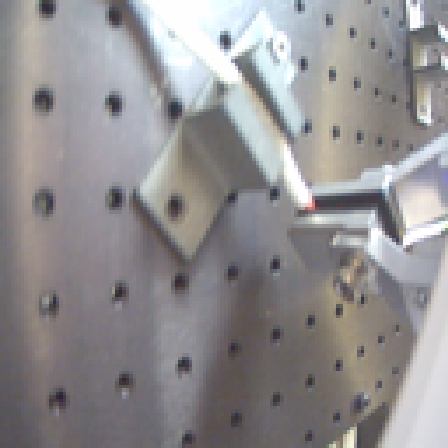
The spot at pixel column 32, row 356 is 0 cm above the table.
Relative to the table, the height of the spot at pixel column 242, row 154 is 2 cm.
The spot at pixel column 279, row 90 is 3 cm above the table.
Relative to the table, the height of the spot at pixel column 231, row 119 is 3 cm.
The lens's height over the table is 12 cm.
